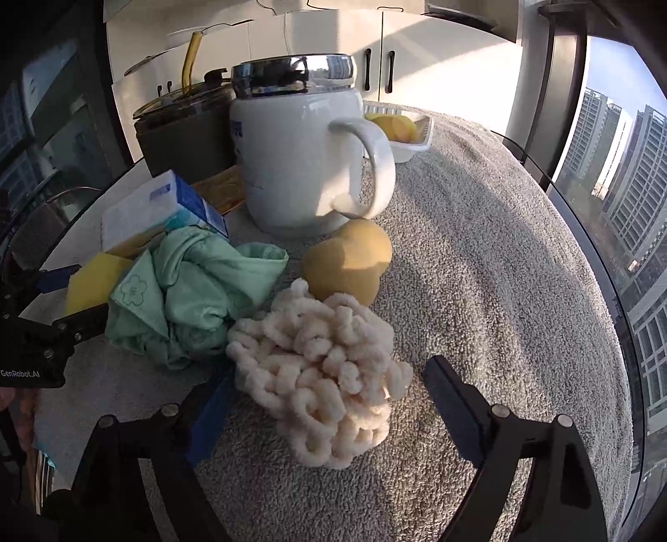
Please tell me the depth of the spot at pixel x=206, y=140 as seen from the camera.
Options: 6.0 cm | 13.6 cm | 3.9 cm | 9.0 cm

13.6 cm

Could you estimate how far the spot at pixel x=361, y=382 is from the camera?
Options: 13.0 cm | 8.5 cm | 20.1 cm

8.5 cm

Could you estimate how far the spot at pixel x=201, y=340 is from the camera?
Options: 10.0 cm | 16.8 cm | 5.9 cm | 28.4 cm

10.0 cm

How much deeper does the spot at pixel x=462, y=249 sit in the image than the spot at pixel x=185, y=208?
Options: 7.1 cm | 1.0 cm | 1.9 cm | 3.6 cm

7.1 cm

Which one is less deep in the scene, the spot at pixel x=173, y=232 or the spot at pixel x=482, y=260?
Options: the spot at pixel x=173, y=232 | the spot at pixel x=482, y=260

the spot at pixel x=173, y=232

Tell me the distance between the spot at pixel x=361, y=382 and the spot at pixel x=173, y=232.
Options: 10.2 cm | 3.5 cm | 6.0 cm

10.2 cm

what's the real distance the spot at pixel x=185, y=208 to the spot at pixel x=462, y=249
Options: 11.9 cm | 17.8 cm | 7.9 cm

17.8 cm

